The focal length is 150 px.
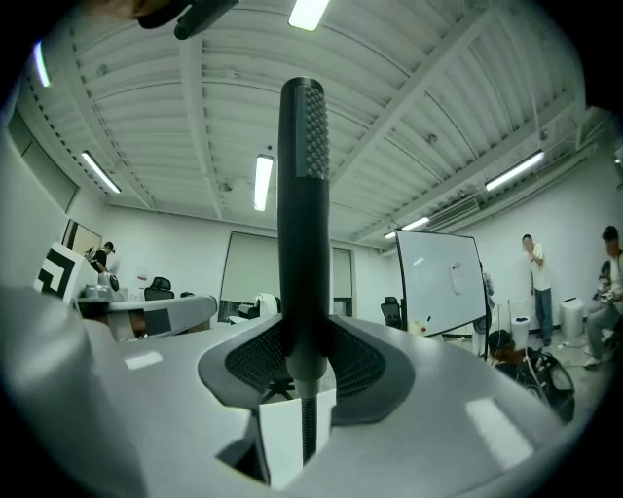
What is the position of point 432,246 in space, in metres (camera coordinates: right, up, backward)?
(1.073, -0.021, -1.081)

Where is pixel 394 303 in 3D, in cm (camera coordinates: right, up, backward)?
(170.7, -122.7, -264.8)

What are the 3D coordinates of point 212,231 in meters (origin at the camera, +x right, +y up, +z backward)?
(-2.222, 0.298, -2.940)

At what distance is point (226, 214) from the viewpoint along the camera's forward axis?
115.68 inches

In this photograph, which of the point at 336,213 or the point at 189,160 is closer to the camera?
the point at 189,160

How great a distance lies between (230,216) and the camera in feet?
9.751

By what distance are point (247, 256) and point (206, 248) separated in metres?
0.924

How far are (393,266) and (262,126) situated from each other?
178.17 inches

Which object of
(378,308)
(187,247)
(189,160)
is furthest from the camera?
(378,308)

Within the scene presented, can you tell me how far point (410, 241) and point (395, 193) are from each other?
5.329 feet

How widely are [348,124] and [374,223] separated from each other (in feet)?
8.006

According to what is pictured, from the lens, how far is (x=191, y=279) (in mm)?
2488

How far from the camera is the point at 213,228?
116.81 inches

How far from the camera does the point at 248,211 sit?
9.742ft

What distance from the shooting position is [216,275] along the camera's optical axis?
273.0 cm

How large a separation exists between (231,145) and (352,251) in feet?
11.919

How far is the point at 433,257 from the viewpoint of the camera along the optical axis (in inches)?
41.30

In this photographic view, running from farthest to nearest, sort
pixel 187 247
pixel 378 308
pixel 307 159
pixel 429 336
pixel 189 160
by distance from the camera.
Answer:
pixel 378 308 > pixel 187 247 > pixel 189 160 > pixel 429 336 > pixel 307 159

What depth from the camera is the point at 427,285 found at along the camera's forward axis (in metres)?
0.968

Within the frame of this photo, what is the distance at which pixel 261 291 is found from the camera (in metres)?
3.016

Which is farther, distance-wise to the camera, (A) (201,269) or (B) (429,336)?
(A) (201,269)

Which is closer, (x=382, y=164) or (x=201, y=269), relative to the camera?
(x=382, y=164)

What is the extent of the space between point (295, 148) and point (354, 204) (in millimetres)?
2844
